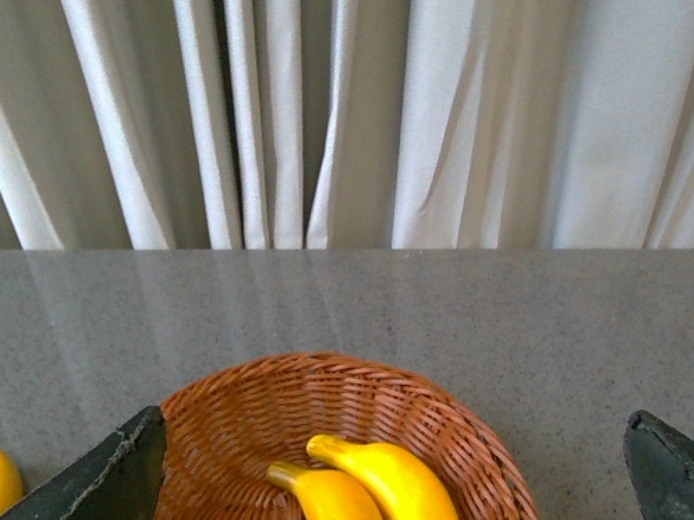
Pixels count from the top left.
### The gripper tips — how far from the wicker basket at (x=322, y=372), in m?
0.270

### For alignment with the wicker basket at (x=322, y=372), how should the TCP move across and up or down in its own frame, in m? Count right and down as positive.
[-0.027, 0.156]

